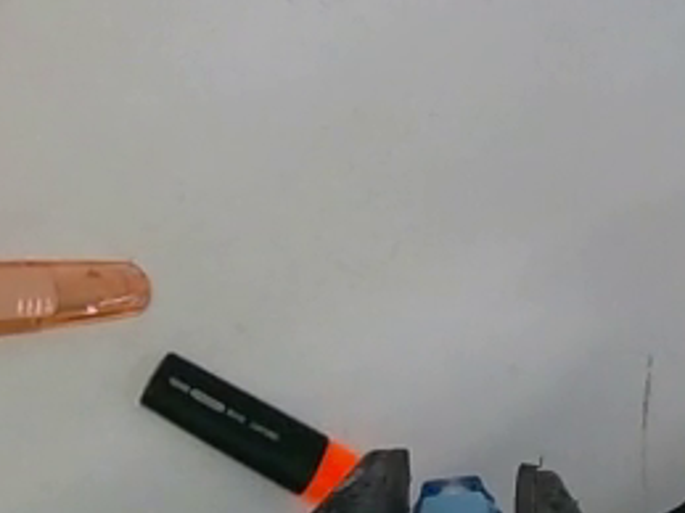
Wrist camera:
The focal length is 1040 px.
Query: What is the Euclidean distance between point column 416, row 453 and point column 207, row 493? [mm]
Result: 99 mm
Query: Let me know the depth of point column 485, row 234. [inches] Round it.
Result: 20 in
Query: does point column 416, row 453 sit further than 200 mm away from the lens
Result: yes
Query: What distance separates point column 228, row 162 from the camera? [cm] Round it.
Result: 46 cm
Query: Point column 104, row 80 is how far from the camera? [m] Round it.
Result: 0.45 m
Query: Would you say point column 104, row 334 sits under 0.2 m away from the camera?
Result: no
